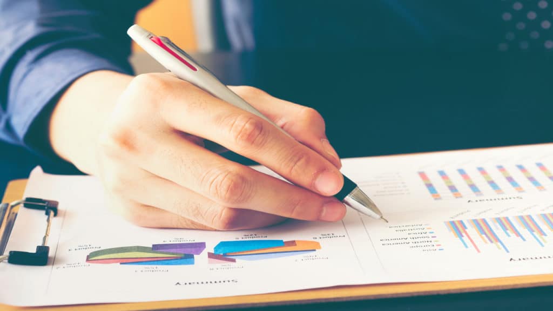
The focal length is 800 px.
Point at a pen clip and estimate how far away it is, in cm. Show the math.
Position in the image: (173, 51)
Endpoints: (154, 36), (197, 69)
Size in pixels = √((197 - 154)² + (69 - 36)²) = 54 px
Actual size ≈ 2.3 cm
Depth = focal length · actual size / size in pixels = 800 · 2.3 / 54 = 34.1 cm
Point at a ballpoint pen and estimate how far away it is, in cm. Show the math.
Position in the image: (228, 95)
Endpoints: (131, 27), (385, 220)
Size in pixels = √((385 - 131)² + (220 - 27)²) = 319 px
Actual size ≈ 13.7 cm
Depth = focal length · actual size / size in pixels = 800 · 13.7 / 319 = 34.4 cm
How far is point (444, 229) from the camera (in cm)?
35.0
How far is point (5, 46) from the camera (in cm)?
47.8
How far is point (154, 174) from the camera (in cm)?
34.9
